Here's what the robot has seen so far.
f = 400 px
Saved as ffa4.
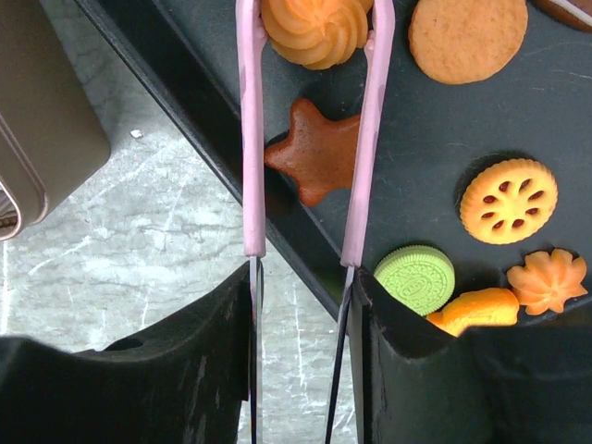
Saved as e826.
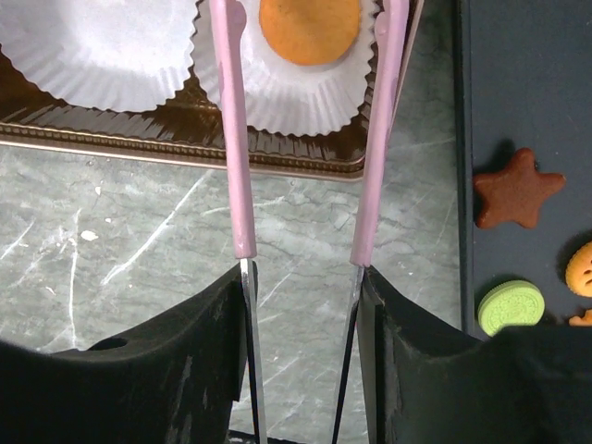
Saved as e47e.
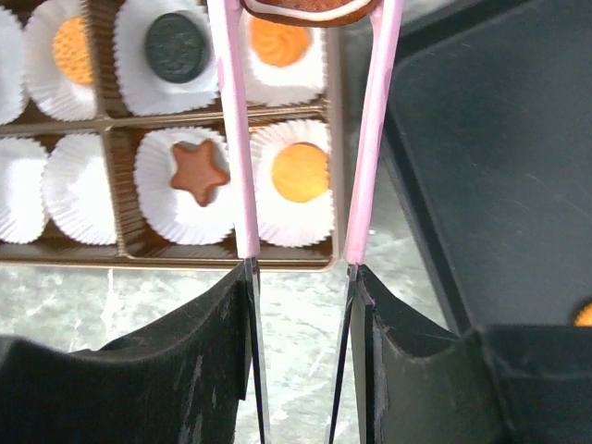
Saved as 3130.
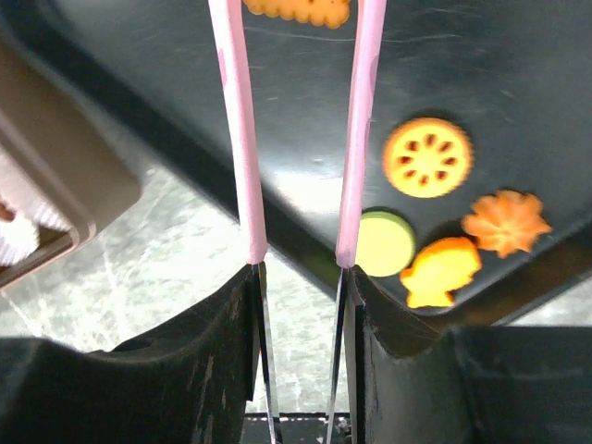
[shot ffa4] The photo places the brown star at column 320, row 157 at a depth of 6.7 in.
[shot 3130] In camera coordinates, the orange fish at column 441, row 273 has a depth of 9.2 in.
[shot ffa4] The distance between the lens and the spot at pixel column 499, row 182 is 6.9 in.
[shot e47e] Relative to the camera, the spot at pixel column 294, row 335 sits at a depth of 12.9 in.
